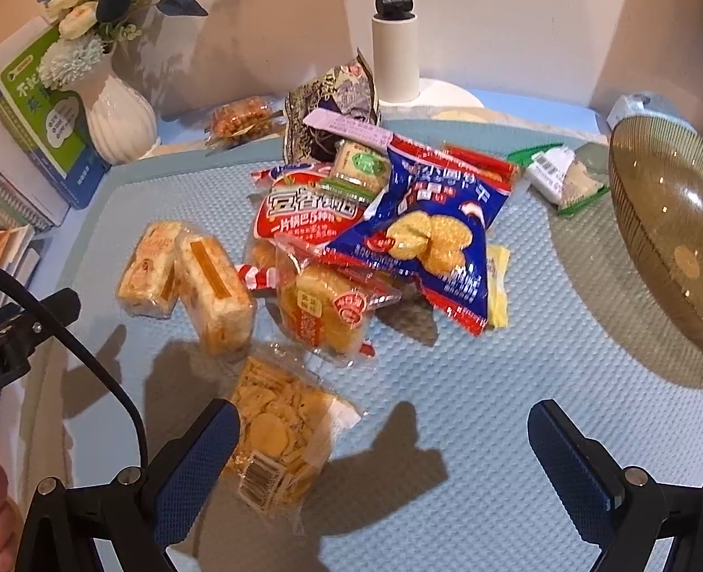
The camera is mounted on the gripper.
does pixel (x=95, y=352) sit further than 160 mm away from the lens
Yes
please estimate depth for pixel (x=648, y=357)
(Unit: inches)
Close to 7.0 in.
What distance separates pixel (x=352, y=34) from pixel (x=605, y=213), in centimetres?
roughly 33.8 cm
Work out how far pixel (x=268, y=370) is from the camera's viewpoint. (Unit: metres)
Close to 0.200 m.
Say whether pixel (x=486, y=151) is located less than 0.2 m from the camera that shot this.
No
